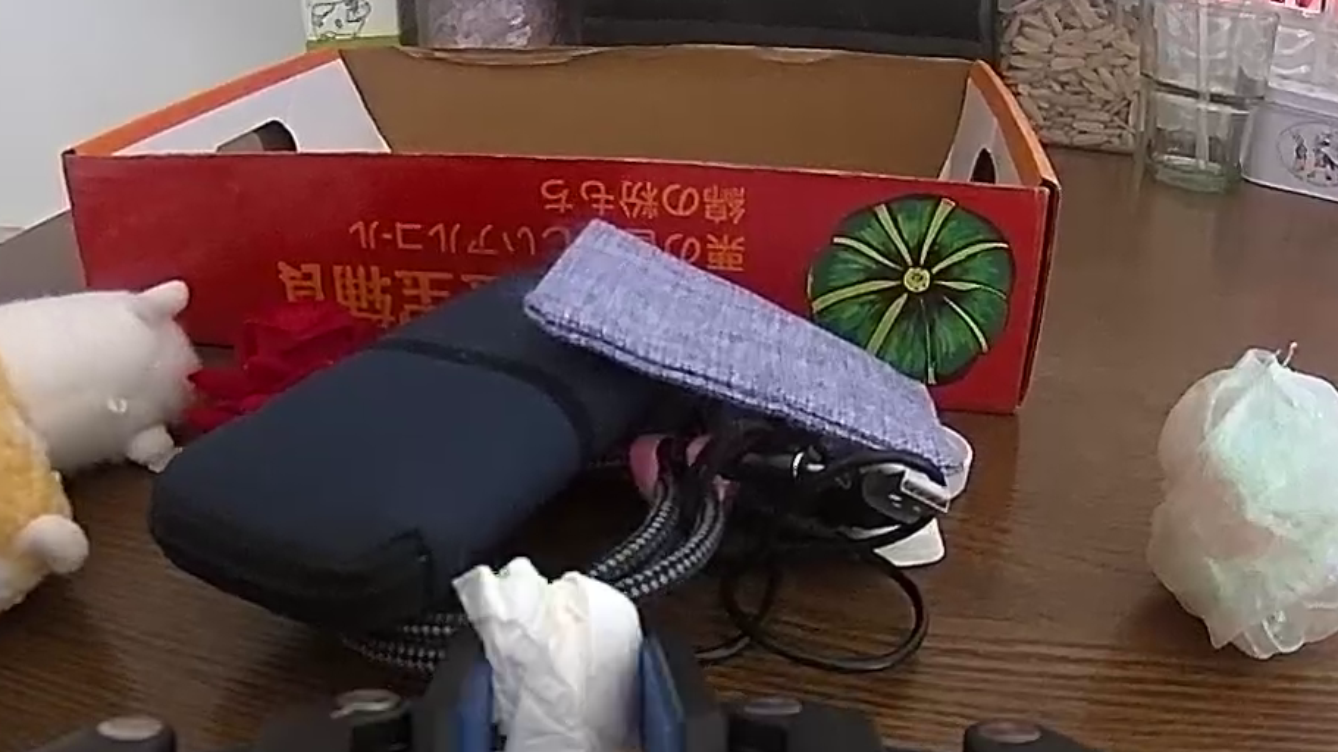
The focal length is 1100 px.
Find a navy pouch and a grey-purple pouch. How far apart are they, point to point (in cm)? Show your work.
Navy pouch: at (376, 469), depth: about 21.0 cm
Grey-purple pouch: at (729, 351), depth: about 24.2 cm
Gap in the image plane: about 7.7 cm
Depth gap = 24.2 - 21.0 = 3.2 cm
Total distance = sqrt(gap in the image plane^2 + depth gap^2) = sqrt(7.7^2 + 3.2^2) = 8.3 cm
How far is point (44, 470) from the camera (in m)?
0.231
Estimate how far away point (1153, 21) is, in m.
0.556
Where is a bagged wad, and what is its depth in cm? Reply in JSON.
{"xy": [1279, 498], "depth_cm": 18.9}
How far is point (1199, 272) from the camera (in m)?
0.430
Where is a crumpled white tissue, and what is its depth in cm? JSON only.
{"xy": [560, 704], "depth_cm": 13.1}
